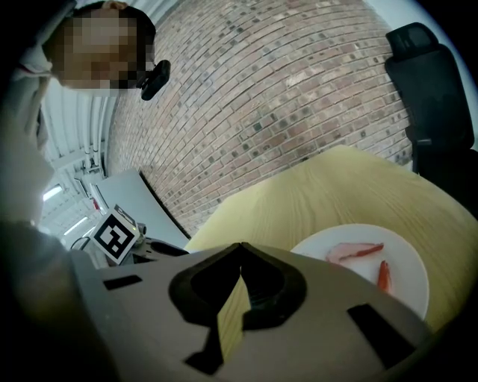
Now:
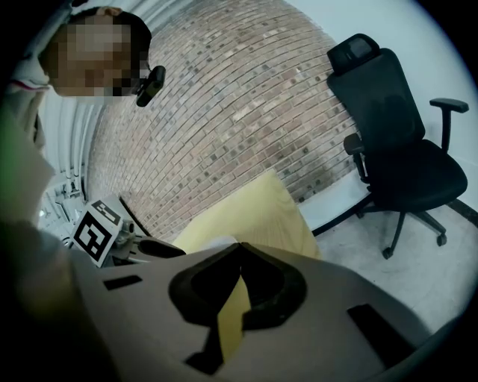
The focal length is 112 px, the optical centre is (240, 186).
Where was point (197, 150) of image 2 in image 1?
[237, 117]
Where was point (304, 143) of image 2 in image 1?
[362, 125]
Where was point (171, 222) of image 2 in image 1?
[195, 201]
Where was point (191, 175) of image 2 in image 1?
[226, 148]
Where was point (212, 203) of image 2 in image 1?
[247, 182]
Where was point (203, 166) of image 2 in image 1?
[243, 136]
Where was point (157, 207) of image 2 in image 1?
[180, 184]
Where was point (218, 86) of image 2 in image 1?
[268, 46]
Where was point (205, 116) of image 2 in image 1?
[251, 77]
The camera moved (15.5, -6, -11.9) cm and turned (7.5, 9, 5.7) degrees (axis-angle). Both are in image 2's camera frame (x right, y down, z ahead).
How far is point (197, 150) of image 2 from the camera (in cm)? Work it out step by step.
Same point in image 1: (237, 117)
Lens distortion: too large to triangulate
Depth by eye: about 74.6 cm
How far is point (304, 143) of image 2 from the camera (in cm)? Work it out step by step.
Same point in image 1: (362, 125)
Lens distortion: too large to triangulate
Depth by eye: about 63.7 cm
